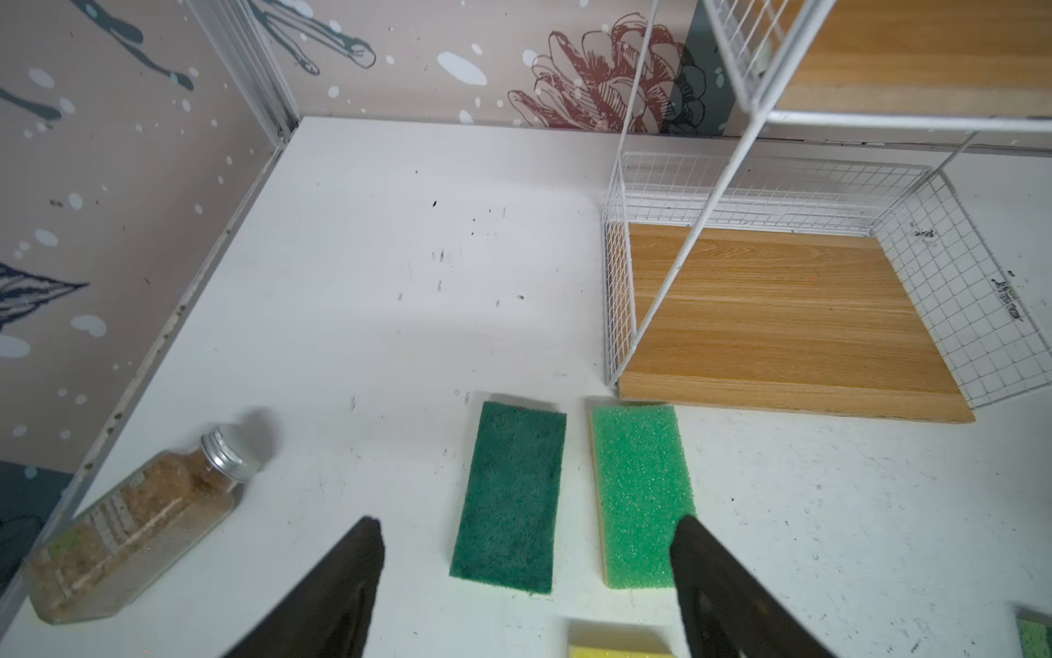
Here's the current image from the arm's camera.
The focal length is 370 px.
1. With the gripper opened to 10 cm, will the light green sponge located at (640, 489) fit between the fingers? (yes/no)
yes
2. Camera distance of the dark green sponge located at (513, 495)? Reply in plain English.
It's 26.8 cm away.
